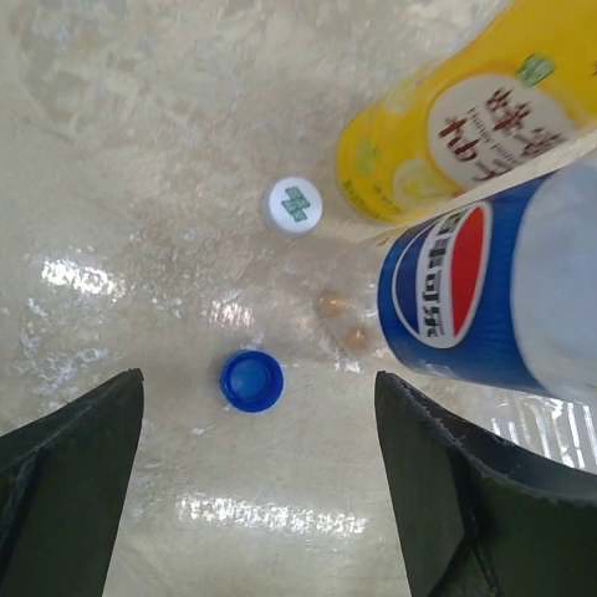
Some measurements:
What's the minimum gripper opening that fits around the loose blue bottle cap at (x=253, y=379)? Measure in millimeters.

32

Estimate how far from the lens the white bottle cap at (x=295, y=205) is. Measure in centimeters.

24.6

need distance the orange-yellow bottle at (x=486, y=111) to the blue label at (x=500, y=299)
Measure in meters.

0.064

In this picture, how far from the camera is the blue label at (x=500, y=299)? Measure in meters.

0.134

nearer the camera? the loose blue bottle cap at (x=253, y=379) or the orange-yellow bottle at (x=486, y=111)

orange-yellow bottle

